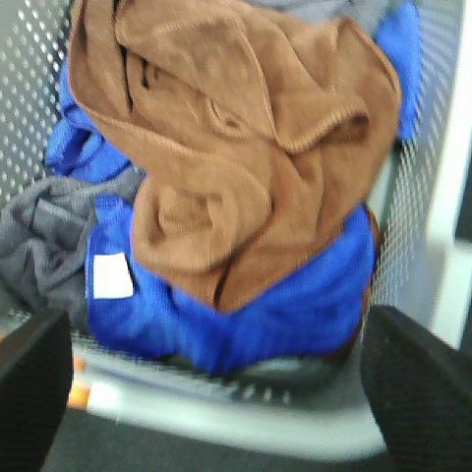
Determine the left-right offset of the grey cloth near (46, 223) from the fingertips. Use metres. Answer: 0.115 metres to the left.
The gripper needs to line up with the towel near (256, 115); what side-to-side move does that take? Use metres. Answer: 0.027 metres to the right.
Is the fingertip distance to the bright blue cloth near (79, 152) shorter than 0.7 metres? Answer: Yep.
The towel near (256, 115): does the gripper go up or down in its camera picture to point straight at it? Answer: Up.
